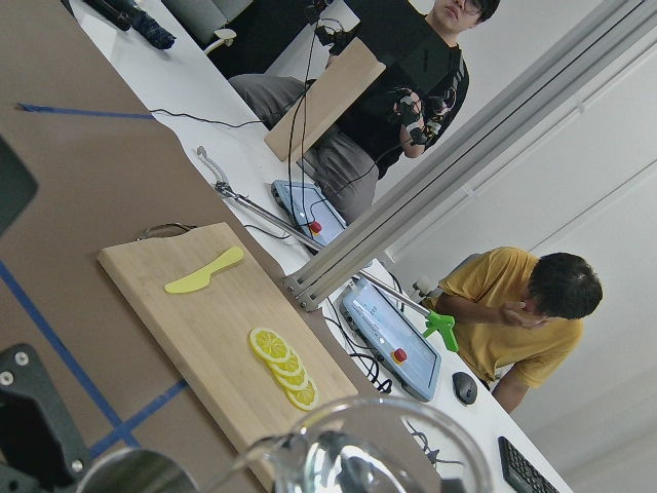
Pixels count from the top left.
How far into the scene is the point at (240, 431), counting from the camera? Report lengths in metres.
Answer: 0.496 metres
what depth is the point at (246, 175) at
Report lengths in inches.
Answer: 46.7 inches
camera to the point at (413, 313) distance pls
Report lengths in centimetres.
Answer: 135.5 centimetres
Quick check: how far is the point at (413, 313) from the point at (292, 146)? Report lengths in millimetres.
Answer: 600 millimetres
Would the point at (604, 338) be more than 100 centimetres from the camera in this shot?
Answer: Yes
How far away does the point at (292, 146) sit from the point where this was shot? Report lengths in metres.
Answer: 1.395 metres
